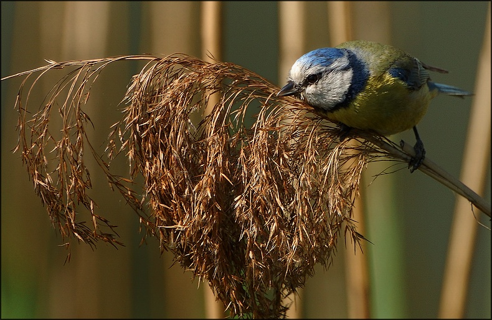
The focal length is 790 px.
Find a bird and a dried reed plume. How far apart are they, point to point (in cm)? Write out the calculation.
Bird: at (368, 88), depth ~ 40.2 cm
Dried reed plume: at (207, 174), depth ~ 31.9 cm
Offset in the image plane ~ 8.8 cm
Depth offset = 40.2 - 31.9 = 8.3 cm
Straight-line distance = sqrt(offset in the image plane**2 + depth offset**2) = sqrt(8.8**2 + 8.3**2) = 12.1 cm
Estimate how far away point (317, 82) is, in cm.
38.9
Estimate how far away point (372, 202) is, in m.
0.528
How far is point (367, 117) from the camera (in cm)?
39.1
